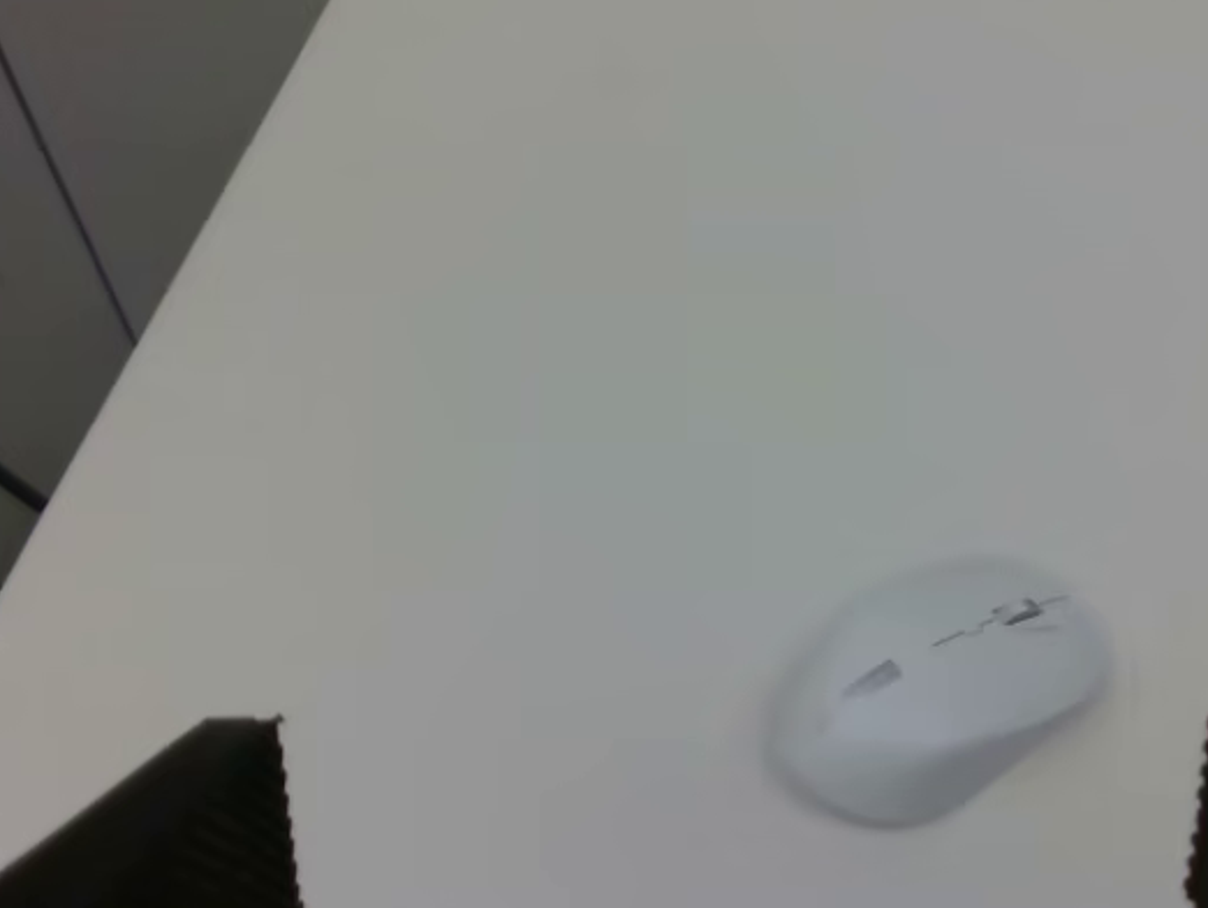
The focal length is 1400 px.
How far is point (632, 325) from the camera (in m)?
0.493
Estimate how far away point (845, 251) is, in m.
0.520
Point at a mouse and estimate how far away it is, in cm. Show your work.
Position in the image: (943, 691)
Endpoints: (859, 595), (999, 774)
Apparent span = sqrt((999 - 859)^2 + (774 - 595)^2) = 227 px
Real span: about 6.5 cm
Distance from the camera = focal length * real span / apparent span = 1400 * 6.5 / 227 = 40.1 cm
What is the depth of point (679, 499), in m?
0.446
